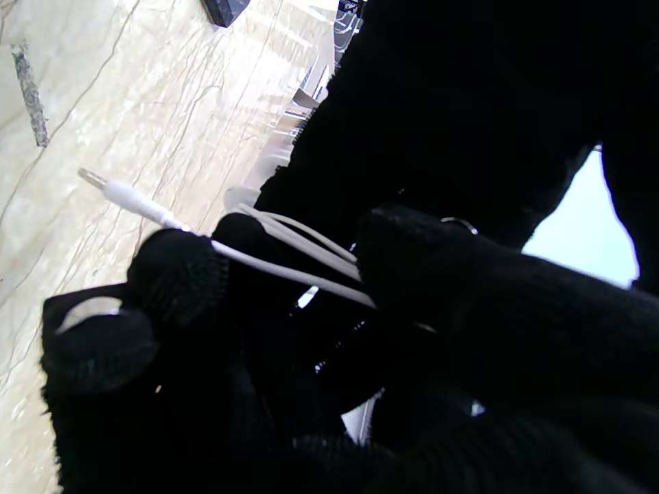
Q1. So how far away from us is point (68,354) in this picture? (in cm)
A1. 5.3 cm

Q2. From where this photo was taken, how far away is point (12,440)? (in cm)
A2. 23.4 cm

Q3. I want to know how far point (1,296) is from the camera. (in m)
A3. 0.187 m

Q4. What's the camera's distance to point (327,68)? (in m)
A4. 0.948 m

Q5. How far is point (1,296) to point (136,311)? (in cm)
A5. 19.3 cm

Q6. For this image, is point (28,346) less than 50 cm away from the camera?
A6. Yes

